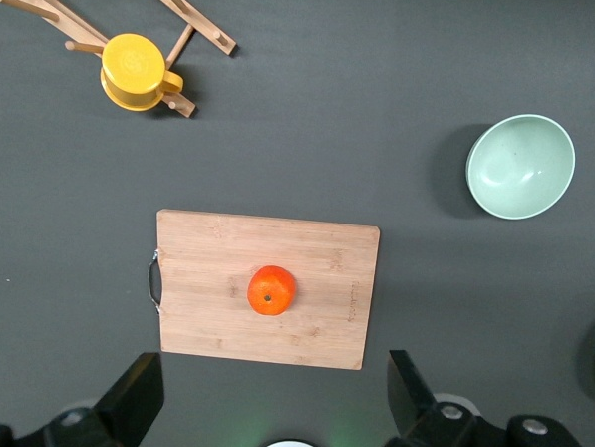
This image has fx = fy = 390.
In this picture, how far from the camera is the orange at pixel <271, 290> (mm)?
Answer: around 533 mm
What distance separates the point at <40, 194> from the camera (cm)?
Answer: around 58.9 cm
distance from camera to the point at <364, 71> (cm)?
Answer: around 52.7 cm
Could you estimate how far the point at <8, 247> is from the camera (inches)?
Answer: around 24.1 in
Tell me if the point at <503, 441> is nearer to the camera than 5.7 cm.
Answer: no
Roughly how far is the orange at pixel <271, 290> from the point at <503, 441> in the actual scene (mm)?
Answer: around 445 mm
